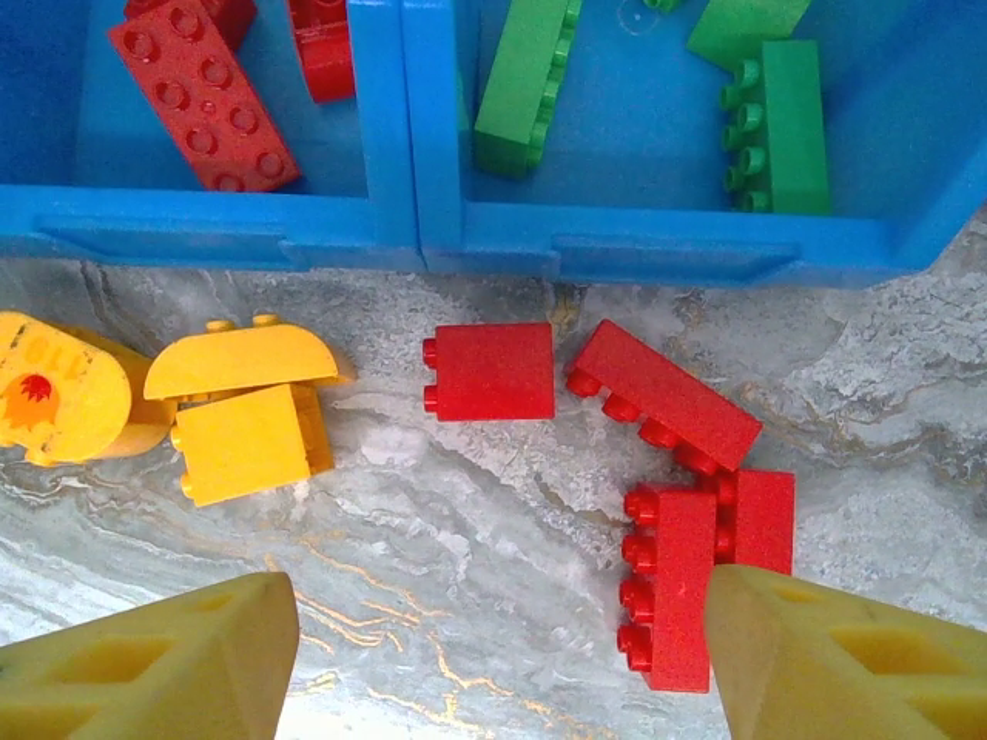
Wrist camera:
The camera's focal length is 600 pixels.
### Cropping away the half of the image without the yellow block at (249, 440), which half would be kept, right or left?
left

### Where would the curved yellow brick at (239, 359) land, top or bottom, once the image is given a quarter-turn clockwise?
top

